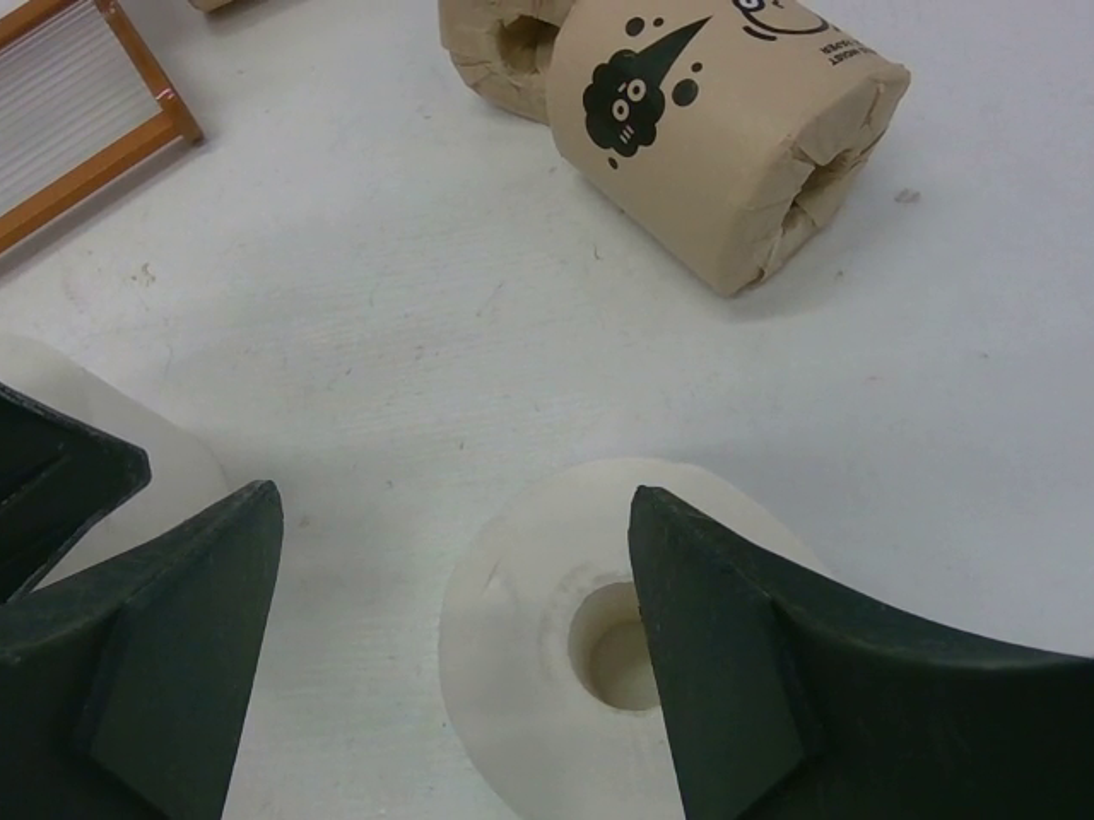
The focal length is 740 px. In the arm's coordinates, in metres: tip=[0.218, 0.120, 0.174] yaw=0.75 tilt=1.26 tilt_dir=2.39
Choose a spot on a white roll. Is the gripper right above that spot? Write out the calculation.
White roll: at (517, 615)
Spot straight below the gripper: (511, 566)
Gap right in the picture: about 0.002 m
Gap up in the picture: about -0.014 m
Picture right, in the arm's axes = (cos(yaw), sin(yaw)) = (cos(0.75), sin(0.75)) = (0.732, 0.682)
Picture up, in the arm's axes = (-sin(yaw), cos(yaw)) = (-0.682, 0.732)
Move = gap right * picture right + gap up * picture up = 0.002 * (0.732, 0.682) + (-0.014) * (-0.682, 0.732) = (0.011, -0.009) m
New position = tip + move = (0.218, 0.120) + (0.011, -0.009) = (0.229, 0.111) m
Length of the move = sqrt(0.011^2 + (-0.009)^2) = 0.014 m
Lined up (within 0.02 m)? 0.014 < 0.02, so yes
